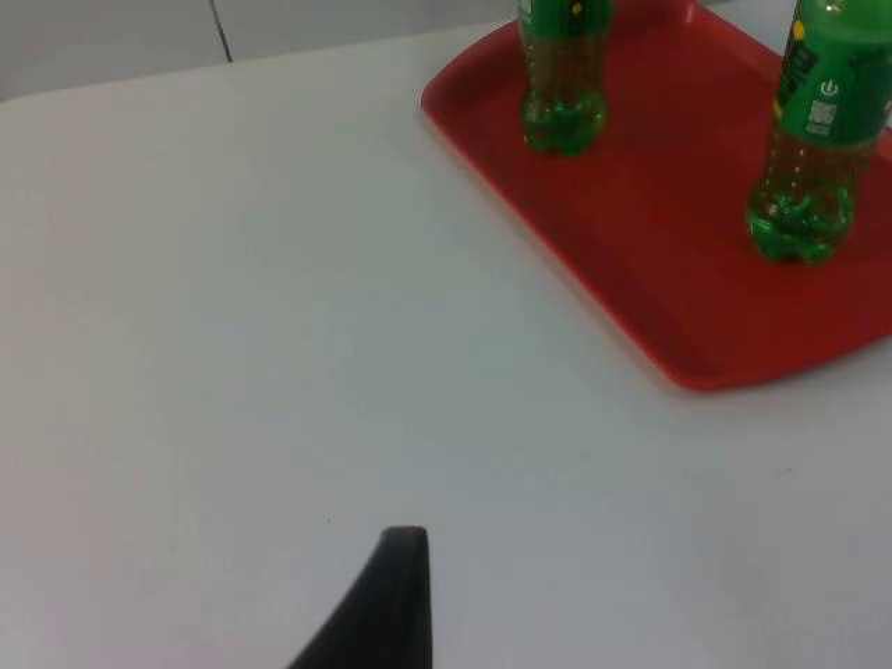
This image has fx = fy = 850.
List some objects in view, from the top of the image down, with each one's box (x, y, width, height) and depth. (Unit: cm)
red tray: [422, 0, 470, 390], 56.5 cm
green plastic bottle: [747, 0, 145, 263], 44.5 cm
green plastic bottle: [518, 0, 95, 156], 58.4 cm

